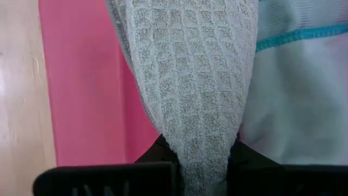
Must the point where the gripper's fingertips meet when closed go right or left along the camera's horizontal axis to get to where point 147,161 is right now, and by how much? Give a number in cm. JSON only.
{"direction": "left", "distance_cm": 1.9}

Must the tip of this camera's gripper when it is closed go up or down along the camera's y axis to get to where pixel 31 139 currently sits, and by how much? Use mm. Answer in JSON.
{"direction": "down", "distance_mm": 28}

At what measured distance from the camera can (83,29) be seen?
17.9cm

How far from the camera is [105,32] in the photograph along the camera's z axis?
17.4 cm

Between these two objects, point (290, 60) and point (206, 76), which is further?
point (290, 60)

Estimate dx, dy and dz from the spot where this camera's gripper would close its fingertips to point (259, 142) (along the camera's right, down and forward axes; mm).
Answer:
(53, 13, 24)

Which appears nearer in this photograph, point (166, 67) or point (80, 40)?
point (166, 67)

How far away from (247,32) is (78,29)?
17.0 cm

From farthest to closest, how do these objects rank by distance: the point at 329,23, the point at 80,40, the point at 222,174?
the point at 80,40
the point at 329,23
the point at 222,174

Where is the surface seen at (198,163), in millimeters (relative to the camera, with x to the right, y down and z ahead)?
(8, 24, 65)

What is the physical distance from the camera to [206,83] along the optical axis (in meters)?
0.074

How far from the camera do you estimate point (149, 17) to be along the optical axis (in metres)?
0.078

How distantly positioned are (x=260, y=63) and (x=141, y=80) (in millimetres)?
88

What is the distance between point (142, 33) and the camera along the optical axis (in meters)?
0.077

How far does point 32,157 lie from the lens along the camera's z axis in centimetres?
21.1

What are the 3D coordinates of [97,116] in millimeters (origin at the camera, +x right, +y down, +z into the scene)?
(-82, 18, 186)

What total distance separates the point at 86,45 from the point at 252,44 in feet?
0.530

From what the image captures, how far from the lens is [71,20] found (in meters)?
0.180

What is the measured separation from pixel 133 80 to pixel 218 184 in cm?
12.8

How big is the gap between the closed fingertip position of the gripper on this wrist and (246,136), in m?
0.051

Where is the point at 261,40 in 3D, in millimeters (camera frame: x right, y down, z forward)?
(60, -40, 121)

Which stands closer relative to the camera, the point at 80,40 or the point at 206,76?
the point at 206,76

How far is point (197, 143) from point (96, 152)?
0.528ft

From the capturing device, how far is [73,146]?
197 millimetres

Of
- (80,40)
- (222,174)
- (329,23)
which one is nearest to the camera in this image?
(222,174)

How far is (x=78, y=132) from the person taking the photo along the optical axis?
193 mm

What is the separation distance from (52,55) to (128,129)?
0.116m
